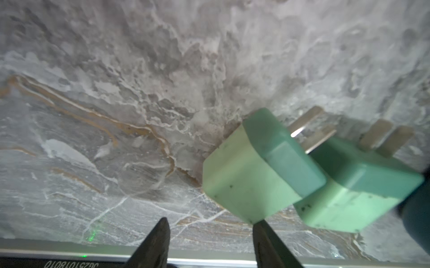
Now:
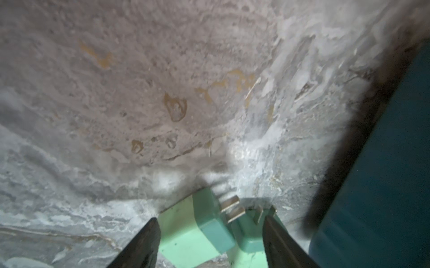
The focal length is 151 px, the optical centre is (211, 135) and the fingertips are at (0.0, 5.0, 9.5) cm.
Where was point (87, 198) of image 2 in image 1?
[143, 59]
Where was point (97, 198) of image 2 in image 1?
[158, 62]
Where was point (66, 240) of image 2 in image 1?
[112, 128]
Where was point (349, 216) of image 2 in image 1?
out of view
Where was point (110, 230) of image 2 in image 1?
[166, 126]
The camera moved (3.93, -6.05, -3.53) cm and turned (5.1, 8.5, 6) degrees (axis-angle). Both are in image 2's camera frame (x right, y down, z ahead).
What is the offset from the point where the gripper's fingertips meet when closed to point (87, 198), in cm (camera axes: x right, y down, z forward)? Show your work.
Same point in image 1: (143, 59)
Lens distortion: small
With the camera's turn undone = (143, 59) rotated by (-5.1, -8.5, -6) degrees = (110, 78)
Disparity in y = 78 - 198 = -120 px
Pixels from centre = 78 - 135 = -57 px
Depth = (focal length * move down - pixels from centre * move ahead) / disparity = (151 * (-6.05) - (-57) * (-3.53)) / (-120) = (-913.55 - 201.21) / (-120) = -1114.76 / (-120) = 9.3 cm
Right of the camera: about -7.8 cm
Down from the camera: about 3.7 cm
Offset = (right, down, depth) - fingertips = (-7.8, 3.7, 9.3) - (0.0, 5.0, 9.5) = (-7.8, -1.3, -0.2) cm
Is that point where the fingertips would close? no
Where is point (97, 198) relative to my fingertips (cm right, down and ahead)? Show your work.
Same point in image 1: (158, 62)
Lens distortion: small
With the camera's turn undone = (158, 62) rotated by (-5.1, -8.5, -6) degrees = (127, 81)
Disparity in y = 81 - 198 = -117 px
Pixels from centre = 81 - 135 = -54 px
Depth = (focal length * move down - pixels from centre * move ahead) / disparity = (151 * (-6.05) - (-54) * (-3.53)) / (-117) = (-913.55 - 190.62) / (-117) = -1104.17 / (-117) = 9.4 cm
Right of the camera: about -7.1 cm
Down from the camera: about 3.7 cm
Offset = (right, down, depth) - fingertips = (-7.1, 3.7, 9.4) - (0.0, 5.0, 9.5) = (-7.1, -1.3, -0.1) cm
Is that point where the fingertips would close? no
